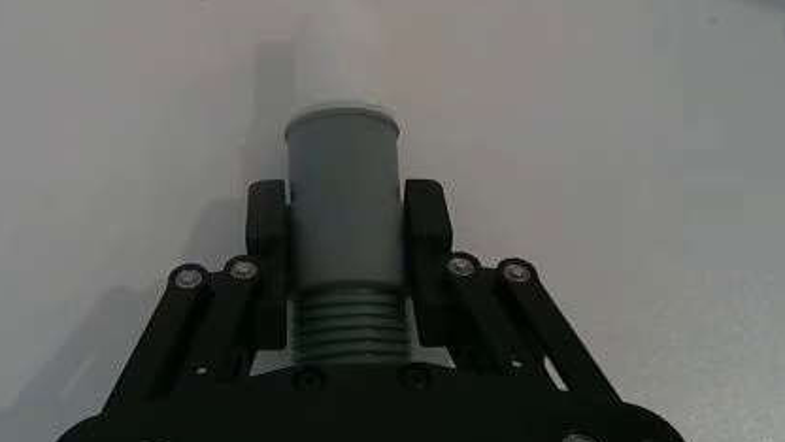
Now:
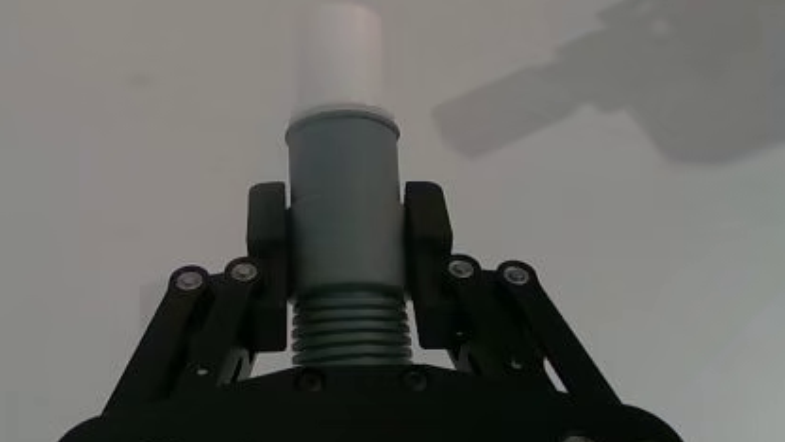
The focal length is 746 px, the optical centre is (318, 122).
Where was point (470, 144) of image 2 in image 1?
[634, 0]
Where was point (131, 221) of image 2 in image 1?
out of view
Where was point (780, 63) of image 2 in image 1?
out of view
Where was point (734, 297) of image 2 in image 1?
out of view
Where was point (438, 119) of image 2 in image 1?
out of view
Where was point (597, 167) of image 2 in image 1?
out of view
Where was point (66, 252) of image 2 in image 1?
out of view
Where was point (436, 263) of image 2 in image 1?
on the gripper
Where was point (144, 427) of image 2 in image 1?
on the gripper
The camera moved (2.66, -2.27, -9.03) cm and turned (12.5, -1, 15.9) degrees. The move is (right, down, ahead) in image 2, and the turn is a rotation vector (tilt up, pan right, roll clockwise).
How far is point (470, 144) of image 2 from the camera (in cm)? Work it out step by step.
In image 1: (634, 0)
Lens distortion: small
Corrected for the turn = (634, 0) rotated by (-12.5, 1, -15.9) degrees = (619, 79)
Shift in x = 619 - 470 = 149 px
Pixels from centre = 619 - 318 = 301 px
Depth = (focal length × move right - pixels from centre × move ahead) / shift = (746 × 2.66 - 301 × (-9.03)) / 149 = (1984.36 - (-2718.03)) / 149 = 4702.39 / 149 = 31.6 cm
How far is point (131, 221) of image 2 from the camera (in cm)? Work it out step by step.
In image 1: out of view, so can't triangulate
Depth by eye ≈ 29.7 cm
